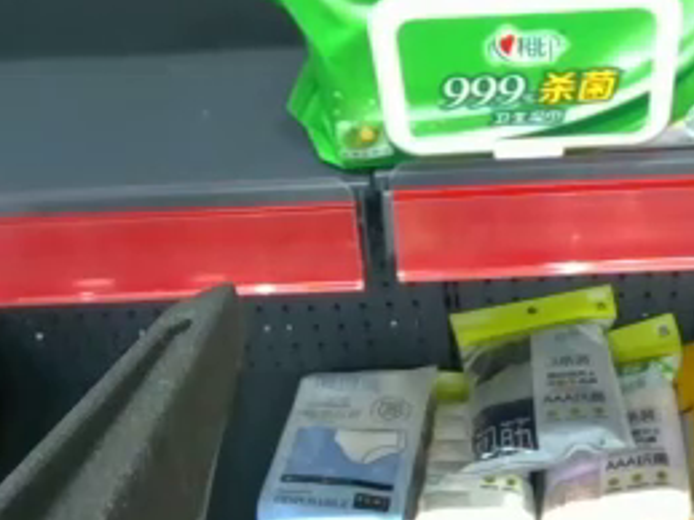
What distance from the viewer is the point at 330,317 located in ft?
2.837

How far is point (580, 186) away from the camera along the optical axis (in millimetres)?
379

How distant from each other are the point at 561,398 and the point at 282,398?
0.286 m

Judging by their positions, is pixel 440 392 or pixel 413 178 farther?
pixel 440 392

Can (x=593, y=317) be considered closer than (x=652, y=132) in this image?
No

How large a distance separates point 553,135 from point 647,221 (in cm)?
5.9

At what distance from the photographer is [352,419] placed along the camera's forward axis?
791 mm

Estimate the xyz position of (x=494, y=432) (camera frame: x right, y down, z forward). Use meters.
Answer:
(0.126, 0.146, 0.729)

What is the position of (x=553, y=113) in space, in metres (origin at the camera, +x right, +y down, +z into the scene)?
(0.087, -0.061, 0.363)

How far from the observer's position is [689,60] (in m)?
0.345

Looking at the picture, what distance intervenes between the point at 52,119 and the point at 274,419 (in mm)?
443

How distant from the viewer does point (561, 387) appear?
2.399ft

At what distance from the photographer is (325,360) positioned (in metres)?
0.885

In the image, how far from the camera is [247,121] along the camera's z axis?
45.8cm

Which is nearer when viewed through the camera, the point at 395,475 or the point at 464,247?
the point at 464,247

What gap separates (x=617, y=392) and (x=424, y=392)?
180 millimetres

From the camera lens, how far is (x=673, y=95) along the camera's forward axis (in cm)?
35.7

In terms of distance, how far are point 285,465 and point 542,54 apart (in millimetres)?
514

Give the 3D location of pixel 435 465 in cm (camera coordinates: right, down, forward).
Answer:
(7.9, 18.0, 75.7)

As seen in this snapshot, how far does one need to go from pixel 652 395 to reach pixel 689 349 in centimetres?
12.1

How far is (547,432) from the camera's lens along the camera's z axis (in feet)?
2.315
